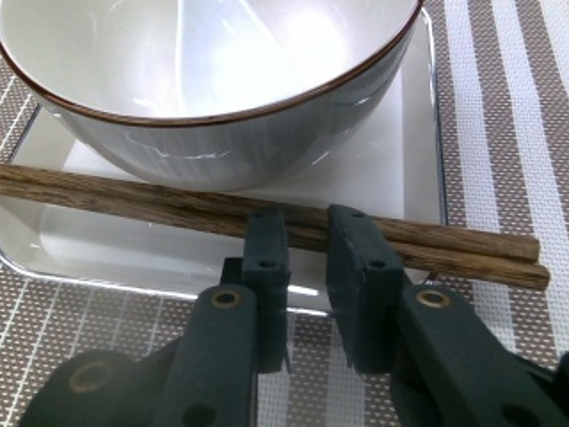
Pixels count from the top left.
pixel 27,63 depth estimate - 9.5 cm
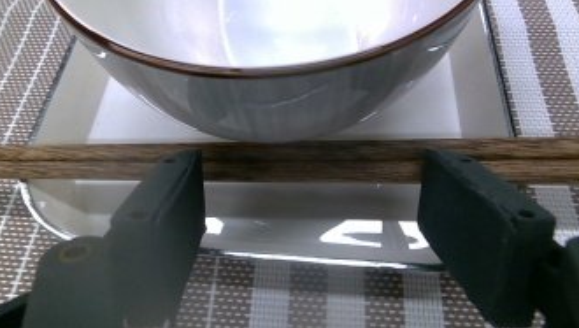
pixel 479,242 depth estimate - 7.3 cm
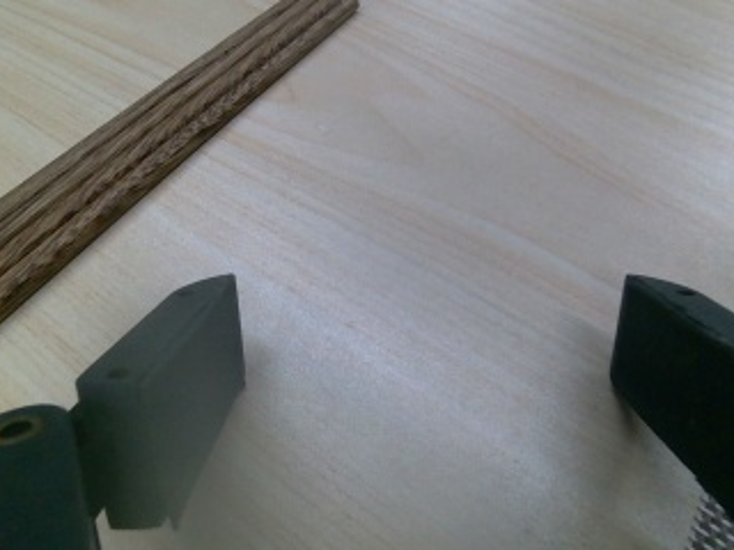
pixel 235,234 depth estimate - 12.1 cm
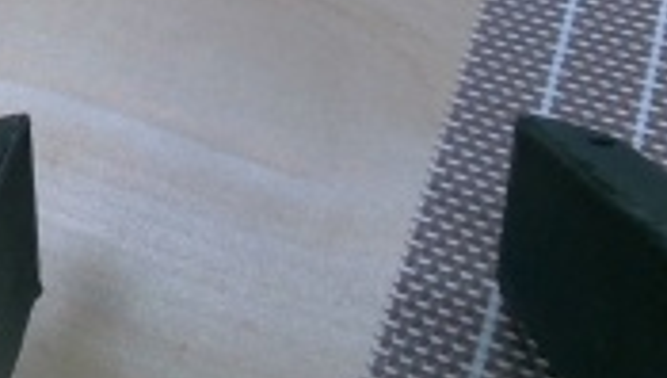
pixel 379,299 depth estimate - 11.3 cm
